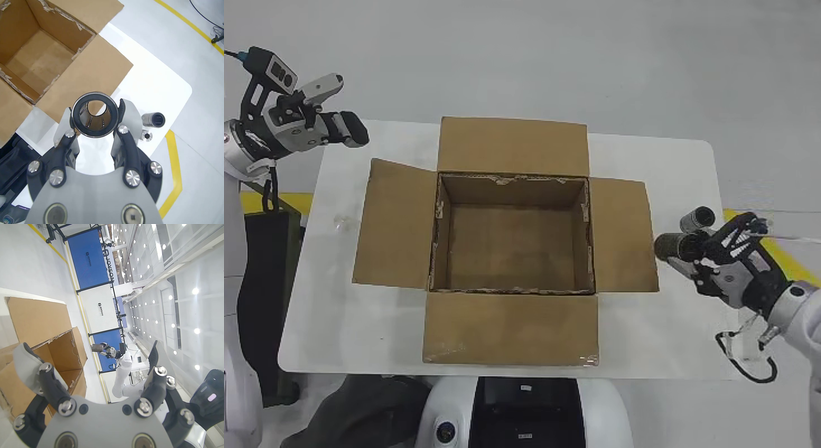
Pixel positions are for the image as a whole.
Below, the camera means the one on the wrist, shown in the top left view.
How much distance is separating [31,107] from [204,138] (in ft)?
5.131

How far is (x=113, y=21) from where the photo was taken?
1.151m

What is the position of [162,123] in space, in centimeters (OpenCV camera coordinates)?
(16.4, 3.7, 35.0)

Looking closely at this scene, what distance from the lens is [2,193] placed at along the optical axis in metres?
0.448

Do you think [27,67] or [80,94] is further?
[27,67]

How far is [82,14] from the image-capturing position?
0.229 meters

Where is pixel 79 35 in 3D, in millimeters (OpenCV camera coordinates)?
(-95, -224, 269)

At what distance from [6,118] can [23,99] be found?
0.057m

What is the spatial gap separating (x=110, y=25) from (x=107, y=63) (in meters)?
0.324

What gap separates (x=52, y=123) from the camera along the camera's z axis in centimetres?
35.2

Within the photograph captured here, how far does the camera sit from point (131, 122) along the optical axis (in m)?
0.095

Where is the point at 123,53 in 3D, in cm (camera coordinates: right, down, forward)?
(4.7, -24.9, 42.2)

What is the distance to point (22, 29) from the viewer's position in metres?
0.300

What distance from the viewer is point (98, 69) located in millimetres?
233

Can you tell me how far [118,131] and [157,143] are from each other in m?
0.381

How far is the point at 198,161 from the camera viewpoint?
1130mm

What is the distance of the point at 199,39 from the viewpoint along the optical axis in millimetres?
1343

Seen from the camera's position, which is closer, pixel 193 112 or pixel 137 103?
pixel 137 103

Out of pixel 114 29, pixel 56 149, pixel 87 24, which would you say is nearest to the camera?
pixel 56 149

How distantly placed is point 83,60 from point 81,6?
15.5 cm

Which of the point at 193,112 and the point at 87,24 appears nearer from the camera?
the point at 87,24

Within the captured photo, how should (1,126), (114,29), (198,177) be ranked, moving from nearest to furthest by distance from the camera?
(1,126), (114,29), (198,177)

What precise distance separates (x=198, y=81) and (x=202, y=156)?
33.37 inches
